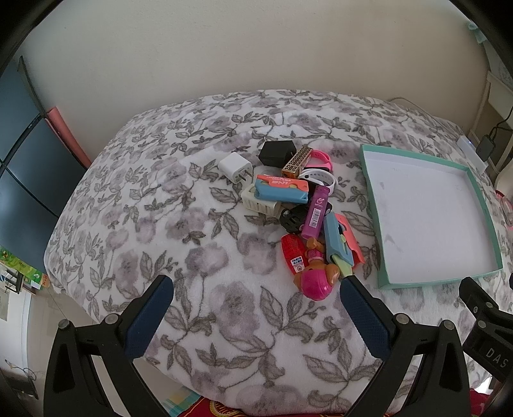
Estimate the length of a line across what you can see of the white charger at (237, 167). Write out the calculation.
Physical span ≈ 4.4 cm
Opposite edges: (229, 180), (245, 158)
Span in the image = sqrt((245 - 229)^2 + (180 - 158)^2) = 27 px
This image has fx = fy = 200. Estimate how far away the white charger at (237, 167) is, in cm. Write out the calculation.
Depth = focal length * physical span / span in the image = 200 * 4.4 / 27 = 32.6 cm
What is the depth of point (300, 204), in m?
0.25
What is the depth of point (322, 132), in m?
0.35
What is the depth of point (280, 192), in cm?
23.9
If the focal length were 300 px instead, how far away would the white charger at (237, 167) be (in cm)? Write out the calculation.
Depth = focal length * physical span / span in the image = 300 * 4.4 / 27 = 48.9 cm
